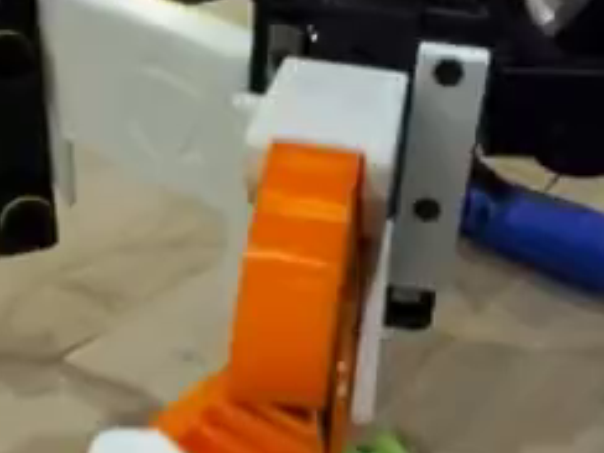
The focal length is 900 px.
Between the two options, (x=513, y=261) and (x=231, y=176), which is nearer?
(x=231, y=176)

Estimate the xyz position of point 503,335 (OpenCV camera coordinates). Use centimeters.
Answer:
(11.4, 6.2, 50.3)

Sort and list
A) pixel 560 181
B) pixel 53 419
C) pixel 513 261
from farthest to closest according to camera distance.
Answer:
pixel 560 181, pixel 513 261, pixel 53 419

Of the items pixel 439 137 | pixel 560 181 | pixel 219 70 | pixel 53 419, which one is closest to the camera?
pixel 439 137

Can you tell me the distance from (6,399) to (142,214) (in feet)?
0.608

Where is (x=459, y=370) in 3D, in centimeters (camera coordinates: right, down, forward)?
(8.3, 7.6, 46.9)

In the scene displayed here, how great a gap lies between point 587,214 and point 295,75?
378mm

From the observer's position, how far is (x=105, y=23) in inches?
11.62

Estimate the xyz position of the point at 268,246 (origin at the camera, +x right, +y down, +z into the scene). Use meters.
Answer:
(-0.006, 0.004, 0.173)

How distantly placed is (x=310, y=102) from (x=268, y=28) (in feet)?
0.156

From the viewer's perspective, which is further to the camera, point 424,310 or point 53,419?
point 53,419

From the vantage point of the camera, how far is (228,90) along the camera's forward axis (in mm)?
274

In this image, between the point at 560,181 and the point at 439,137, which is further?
the point at 560,181

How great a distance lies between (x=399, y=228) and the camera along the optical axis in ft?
0.814

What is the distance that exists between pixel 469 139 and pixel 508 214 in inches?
13.38

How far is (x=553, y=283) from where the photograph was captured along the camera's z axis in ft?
1.847

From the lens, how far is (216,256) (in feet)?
1.751

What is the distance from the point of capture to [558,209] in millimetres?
561

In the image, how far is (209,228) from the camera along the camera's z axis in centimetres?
56.1

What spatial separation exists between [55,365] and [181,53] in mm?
207

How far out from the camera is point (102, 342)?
0.449 metres

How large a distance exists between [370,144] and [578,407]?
31.6cm

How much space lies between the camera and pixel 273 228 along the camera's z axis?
17.5 centimetres
